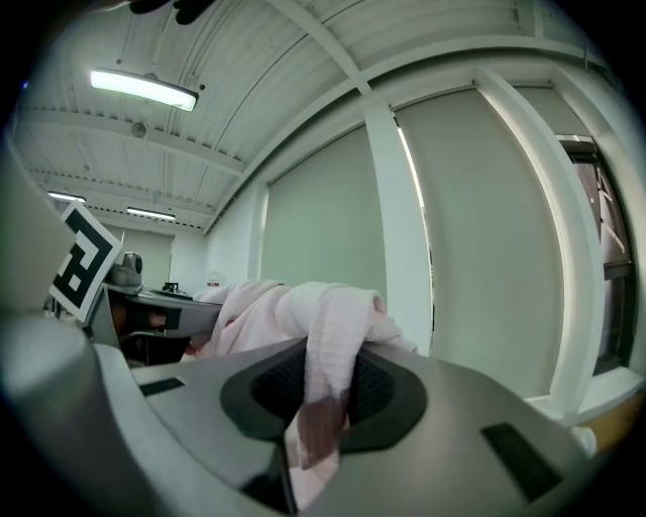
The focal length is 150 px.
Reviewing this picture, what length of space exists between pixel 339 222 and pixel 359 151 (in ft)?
2.133

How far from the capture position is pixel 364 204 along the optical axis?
3.380 feet

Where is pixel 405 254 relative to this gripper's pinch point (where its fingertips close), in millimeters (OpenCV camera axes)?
(402, -99, 598)

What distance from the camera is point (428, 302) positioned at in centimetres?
60.6

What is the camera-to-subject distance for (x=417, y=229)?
2.220 feet

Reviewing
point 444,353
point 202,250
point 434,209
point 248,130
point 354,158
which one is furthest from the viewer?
point 202,250

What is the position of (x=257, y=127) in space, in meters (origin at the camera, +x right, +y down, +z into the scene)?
(-0.814, -1.647, 1.388)

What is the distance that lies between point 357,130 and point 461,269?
141.1 cm

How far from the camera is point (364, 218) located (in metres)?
1.020

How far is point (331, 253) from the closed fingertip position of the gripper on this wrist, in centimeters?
107.5

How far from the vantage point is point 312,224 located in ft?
4.423

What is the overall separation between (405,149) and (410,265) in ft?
2.331

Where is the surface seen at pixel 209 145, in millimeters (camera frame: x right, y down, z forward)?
(-1598, -1632, 1484)

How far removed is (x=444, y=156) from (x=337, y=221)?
87.8 centimetres

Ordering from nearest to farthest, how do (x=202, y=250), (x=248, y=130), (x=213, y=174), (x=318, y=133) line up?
(x=318, y=133), (x=248, y=130), (x=213, y=174), (x=202, y=250)

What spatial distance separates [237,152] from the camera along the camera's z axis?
1.732m

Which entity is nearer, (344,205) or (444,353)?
(444,353)

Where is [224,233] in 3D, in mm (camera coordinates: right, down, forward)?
(-2063, -623, 2766)

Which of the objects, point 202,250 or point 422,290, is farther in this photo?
point 202,250

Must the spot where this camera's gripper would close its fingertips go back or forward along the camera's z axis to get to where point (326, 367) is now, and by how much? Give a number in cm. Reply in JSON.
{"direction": "back", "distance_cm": 2.7}

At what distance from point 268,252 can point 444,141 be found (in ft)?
6.384

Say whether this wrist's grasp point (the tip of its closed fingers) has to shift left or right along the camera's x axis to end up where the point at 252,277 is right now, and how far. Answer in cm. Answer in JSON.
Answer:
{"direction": "left", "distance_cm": 90.3}

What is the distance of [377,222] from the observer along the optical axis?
0.961m

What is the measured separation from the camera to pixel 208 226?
3.858 metres

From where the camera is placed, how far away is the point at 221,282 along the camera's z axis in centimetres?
235.6

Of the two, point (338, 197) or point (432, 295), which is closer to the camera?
point (432, 295)

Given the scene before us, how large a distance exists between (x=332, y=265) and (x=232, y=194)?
8.376 ft
